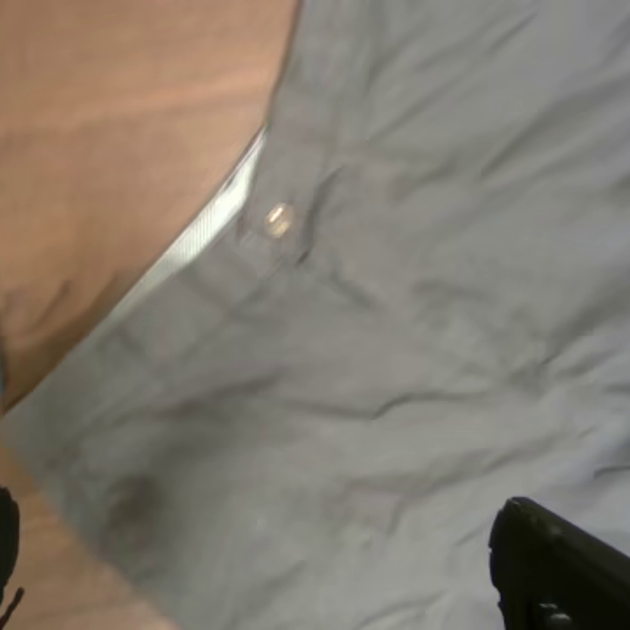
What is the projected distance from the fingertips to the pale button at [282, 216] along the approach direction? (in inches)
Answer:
about 10.6 inches
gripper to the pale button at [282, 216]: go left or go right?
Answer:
right
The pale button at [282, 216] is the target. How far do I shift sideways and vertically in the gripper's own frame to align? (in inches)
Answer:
0.6 inches to the right, then 1.0 inches down
